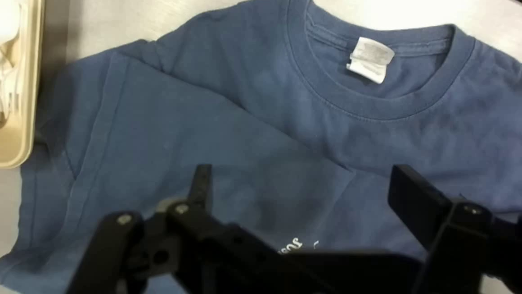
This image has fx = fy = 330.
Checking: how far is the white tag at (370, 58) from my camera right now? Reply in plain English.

The white tag at (370, 58) appears at a camera distance of 29.1 centimeters.

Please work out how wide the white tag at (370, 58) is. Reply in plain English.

The true width of the white tag at (370, 58) is 3.3 centimeters.

